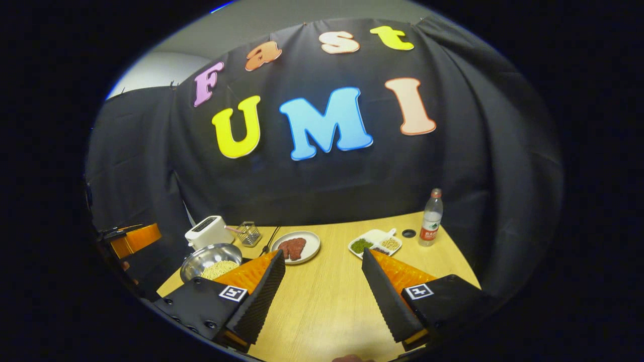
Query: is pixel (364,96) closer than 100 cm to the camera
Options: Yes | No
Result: Yes
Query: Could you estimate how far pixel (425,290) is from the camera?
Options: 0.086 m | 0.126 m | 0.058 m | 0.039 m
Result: 0.058 m
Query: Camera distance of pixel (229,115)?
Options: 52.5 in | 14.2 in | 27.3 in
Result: 27.3 in
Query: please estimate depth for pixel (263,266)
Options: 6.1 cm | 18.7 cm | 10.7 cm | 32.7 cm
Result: 10.7 cm
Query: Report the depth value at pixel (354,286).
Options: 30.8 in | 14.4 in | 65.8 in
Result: 14.4 in
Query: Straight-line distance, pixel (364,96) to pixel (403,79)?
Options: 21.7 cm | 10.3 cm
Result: 21.7 cm
